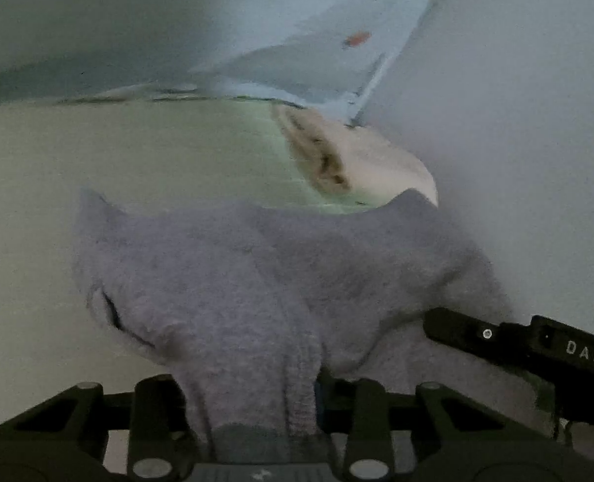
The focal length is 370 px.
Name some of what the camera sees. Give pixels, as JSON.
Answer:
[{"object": "grey knitted garment", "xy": [241, 282]}]

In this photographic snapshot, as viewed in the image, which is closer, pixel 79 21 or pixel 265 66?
pixel 79 21

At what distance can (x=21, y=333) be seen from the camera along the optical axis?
0.174 meters

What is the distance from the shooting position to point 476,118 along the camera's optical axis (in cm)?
56.9

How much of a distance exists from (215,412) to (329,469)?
0.129 feet

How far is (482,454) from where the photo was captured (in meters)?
0.057

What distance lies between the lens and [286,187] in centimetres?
40.2

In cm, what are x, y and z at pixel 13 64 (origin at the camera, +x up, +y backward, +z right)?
(24.0, -32.3, -35.0)

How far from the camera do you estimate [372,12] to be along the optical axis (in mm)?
487

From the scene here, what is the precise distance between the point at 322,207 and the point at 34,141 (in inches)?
12.32

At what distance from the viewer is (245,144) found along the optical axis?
427 millimetres

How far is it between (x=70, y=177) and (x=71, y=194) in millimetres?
25

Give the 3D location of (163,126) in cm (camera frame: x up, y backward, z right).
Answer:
(13.4, -38.6, -15.0)

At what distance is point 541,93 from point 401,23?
25.5 cm

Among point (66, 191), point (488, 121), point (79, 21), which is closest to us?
point (66, 191)

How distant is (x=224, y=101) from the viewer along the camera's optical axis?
480 millimetres

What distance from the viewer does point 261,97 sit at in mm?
534

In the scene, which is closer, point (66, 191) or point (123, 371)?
point (123, 371)
